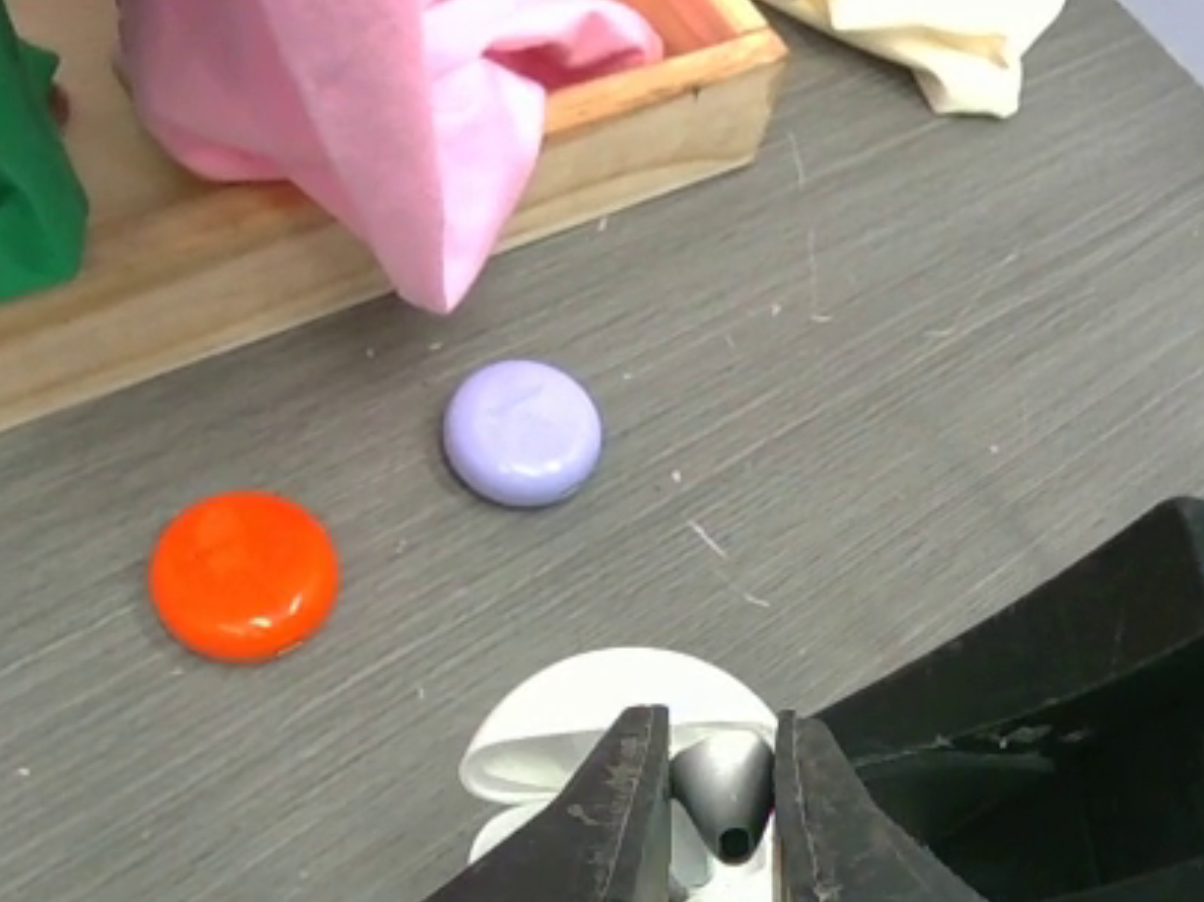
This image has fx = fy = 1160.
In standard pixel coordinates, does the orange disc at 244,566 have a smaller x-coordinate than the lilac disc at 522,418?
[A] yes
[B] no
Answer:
[A] yes
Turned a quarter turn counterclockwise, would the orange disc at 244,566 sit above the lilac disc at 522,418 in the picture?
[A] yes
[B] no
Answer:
[B] no
